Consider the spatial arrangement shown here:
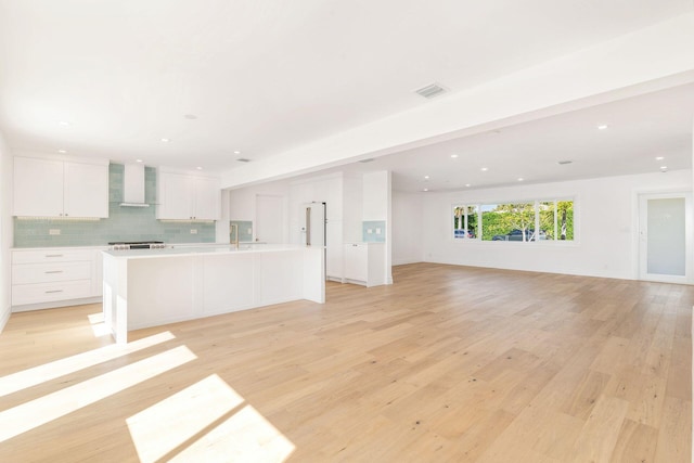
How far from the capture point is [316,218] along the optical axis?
810 cm

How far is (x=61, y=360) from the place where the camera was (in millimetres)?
3031

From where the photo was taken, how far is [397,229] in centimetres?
1080

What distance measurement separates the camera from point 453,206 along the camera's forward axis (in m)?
11.2

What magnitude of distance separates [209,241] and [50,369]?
15.8 feet

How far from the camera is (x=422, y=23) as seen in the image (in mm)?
2086

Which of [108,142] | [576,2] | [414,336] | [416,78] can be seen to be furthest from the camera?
[108,142]

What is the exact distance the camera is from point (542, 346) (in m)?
3.41

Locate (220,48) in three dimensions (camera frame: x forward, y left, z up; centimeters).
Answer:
(236, 91, 132)

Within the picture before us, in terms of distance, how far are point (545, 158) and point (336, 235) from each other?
449 cm

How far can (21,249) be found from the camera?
4.96 metres

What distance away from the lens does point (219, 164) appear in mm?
6457

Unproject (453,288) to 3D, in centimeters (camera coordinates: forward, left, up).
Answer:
(662, -217, -117)

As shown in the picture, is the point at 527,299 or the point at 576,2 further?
the point at 527,299

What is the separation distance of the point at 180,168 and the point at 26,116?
3.11m

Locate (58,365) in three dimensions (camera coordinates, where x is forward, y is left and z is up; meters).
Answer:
(2.91, 2.57, -1.20)

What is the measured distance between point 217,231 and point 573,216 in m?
9.18

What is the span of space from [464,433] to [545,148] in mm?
4780

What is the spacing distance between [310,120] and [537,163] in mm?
4763

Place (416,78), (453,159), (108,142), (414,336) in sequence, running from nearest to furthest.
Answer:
(416,78), (414,336), (108,142), (453,159)

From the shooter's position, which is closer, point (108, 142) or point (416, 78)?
point (416, 78)

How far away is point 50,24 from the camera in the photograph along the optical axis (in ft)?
6.82

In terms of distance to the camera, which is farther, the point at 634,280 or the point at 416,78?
the point at 634,280
